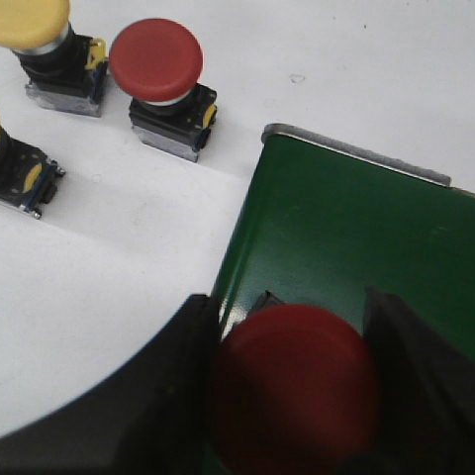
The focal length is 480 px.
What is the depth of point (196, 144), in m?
0.25
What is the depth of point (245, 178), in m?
0.27
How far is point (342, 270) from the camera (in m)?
0.19
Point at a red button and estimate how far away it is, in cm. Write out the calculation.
Pixel: (155, 56)
Opposite edges: (110, 60), (202, 60)
Size in pixels = 202 - 110 = 92 px
Real size: about 3.7 cm
Distance from the camera = focal length * real size / size in pixels = 480 * 3.7 / 92 = 19.3 cm
